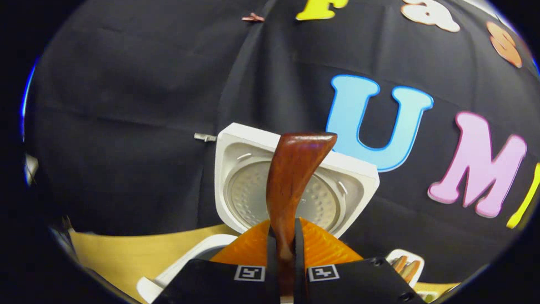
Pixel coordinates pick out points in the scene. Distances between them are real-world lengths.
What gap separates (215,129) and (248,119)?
0.184m

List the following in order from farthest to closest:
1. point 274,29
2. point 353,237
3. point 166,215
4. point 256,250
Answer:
point 166,215 > point 274,29 > point 353,237 > point 256,250

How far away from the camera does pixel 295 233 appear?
113mm

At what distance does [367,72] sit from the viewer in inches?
17.89

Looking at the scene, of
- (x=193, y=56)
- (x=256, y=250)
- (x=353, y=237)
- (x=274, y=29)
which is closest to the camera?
(x=256, y=250)

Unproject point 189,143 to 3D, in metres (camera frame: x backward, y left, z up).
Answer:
(-0.843, 0.408, 0.044)

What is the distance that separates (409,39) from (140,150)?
4.178 ft

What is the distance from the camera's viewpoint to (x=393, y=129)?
0.441 m

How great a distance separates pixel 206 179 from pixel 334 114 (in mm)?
667

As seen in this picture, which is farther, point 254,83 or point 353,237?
point 254,83

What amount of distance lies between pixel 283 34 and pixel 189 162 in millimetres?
812

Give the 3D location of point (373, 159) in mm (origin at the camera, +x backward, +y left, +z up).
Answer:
(-486, -315, -33)

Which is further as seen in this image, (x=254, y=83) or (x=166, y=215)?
(x=166, y=215)

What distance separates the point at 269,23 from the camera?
0.612 metres

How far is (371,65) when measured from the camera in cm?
44.2

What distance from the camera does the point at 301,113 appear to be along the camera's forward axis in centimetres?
58.9

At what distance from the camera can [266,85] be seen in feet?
2.084

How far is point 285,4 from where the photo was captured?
560 mm

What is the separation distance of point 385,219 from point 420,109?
0.410m

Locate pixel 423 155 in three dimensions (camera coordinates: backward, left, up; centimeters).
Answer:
(-38.5, -45.2, -2.6)

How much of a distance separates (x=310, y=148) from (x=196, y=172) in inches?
34.32

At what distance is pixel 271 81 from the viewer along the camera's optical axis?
62.3 centimetres

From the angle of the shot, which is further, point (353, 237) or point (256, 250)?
point (353, 237)
